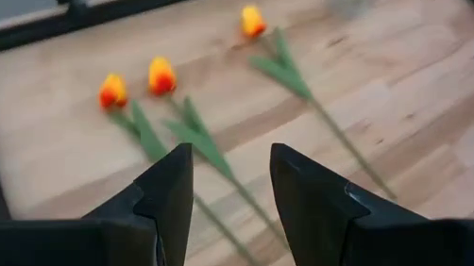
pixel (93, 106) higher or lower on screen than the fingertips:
higher
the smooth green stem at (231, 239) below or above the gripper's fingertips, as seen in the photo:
below
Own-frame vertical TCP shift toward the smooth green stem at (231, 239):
down
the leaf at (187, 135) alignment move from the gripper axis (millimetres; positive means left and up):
+31, -103
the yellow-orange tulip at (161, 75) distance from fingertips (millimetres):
270
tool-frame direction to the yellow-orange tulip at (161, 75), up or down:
down
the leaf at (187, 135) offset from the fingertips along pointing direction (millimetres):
235
